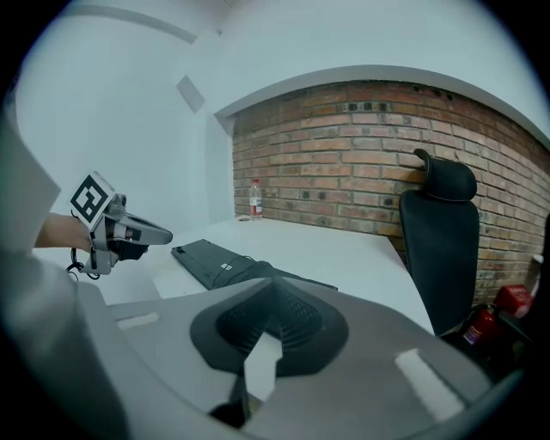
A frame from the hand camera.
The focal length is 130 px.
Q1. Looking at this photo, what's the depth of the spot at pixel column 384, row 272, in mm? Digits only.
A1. 246

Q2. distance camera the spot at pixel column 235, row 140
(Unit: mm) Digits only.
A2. 781

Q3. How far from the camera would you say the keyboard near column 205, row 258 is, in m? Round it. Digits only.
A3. 0.30

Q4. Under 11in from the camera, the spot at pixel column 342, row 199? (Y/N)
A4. N

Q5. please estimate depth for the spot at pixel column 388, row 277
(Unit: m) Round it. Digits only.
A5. 0.23

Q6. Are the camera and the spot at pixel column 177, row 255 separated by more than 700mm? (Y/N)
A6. N

